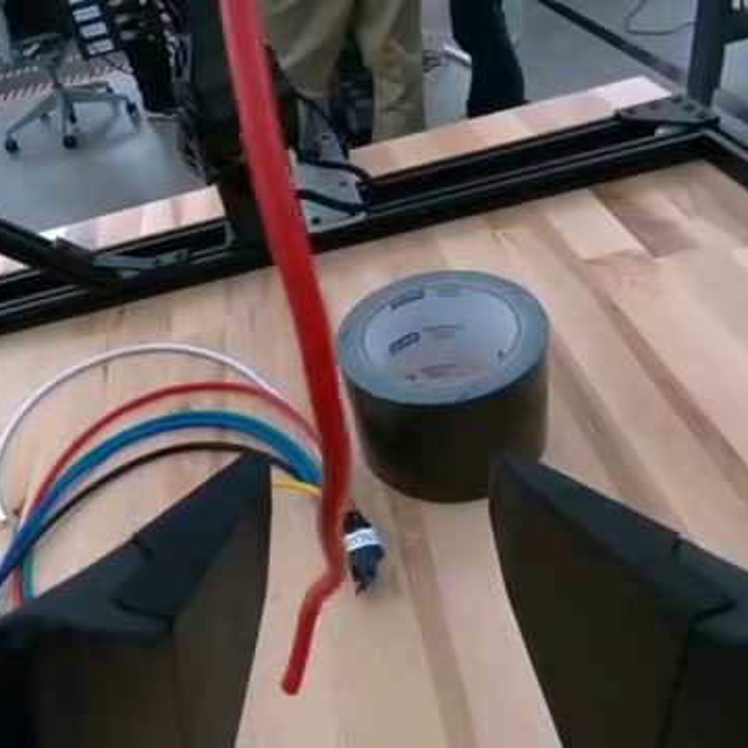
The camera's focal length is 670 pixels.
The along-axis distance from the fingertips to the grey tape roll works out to 26.5 centimetres.
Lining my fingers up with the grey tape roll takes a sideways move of 5.9 centimetres right.
